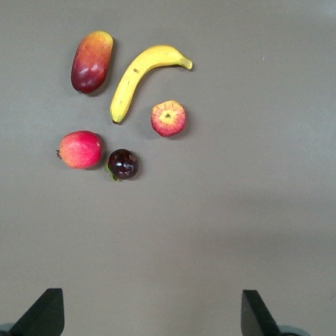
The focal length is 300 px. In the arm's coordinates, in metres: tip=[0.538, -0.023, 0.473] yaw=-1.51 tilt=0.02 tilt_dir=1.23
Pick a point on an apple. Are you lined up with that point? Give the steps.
Apple: at (169, 117)
Spot straight below the gripper: (170, 201)
Offset right in the picture ≈ 0.001 m
Offset up in the picture ≈ 0.165 m
Picture right, in the arm's axes = (cos(yaw), sin(yaw)) = (cos(-1.51), sin(-1.51)) = (0.061, -0.998)
Picture up, in the arm's axes = (-sin(yaw), cos(yaw)) = (0.998, 0.061)
Move = offset right × picture right + offset up × picture up = 0.001 × (0.061, -0.998) + 0.165 × (0.998, 0.061) = (0.165, 0.009) m
New position = tip + move = (0.538, -0.023) + (0.165, 0.009) = (0.703, -0.014) m
Distance to move = √(0.165² + 0.009²) = 0.165 m
Lined up (within 0.02 m)? 0.165 ≥ 0.02, so no
